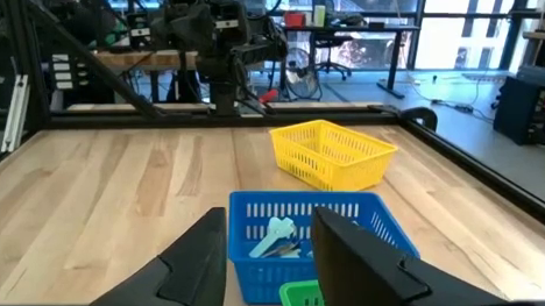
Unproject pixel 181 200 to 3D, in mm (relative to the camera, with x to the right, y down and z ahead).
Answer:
(-119, 62, 484)

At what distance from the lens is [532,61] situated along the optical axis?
368.8cm

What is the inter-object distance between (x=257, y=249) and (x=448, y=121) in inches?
148.38

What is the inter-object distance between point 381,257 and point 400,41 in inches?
172.11

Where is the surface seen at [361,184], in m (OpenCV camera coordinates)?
(0.121, 0.044, 0.534)

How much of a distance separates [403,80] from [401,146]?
12.929 feet

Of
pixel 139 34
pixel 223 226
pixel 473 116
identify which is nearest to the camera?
pixel 223 226

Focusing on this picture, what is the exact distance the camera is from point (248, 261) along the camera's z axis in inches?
11.62

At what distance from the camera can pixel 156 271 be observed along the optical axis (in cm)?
6.8

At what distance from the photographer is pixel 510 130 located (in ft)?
11.02

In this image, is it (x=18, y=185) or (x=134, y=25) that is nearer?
(x=18, y=185)

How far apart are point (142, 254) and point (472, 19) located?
466.0 cm

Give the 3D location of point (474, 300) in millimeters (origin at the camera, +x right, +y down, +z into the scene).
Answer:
(32, 24, 63)

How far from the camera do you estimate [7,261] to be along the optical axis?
1.156ft

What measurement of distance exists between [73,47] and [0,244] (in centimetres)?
43.2

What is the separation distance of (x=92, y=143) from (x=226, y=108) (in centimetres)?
25.9

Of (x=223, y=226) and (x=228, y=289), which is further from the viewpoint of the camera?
(x=228, y=289)

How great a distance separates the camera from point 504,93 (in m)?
3.43

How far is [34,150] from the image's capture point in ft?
1.99

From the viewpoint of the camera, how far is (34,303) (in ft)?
1.00

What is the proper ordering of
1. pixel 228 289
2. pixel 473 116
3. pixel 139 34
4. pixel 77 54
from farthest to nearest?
1. pixel 473 116
2. pixel 77 54
3. pixel 139 34
4. pixel 228 289

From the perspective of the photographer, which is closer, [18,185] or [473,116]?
[18,185]

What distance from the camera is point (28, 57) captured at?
2.150 ft
